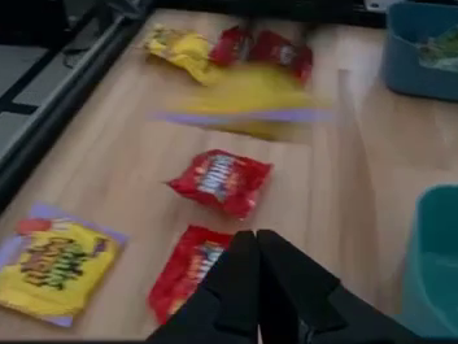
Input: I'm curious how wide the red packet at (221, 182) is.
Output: about 2.2 in
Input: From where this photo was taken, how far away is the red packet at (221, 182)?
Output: about 12.3 in
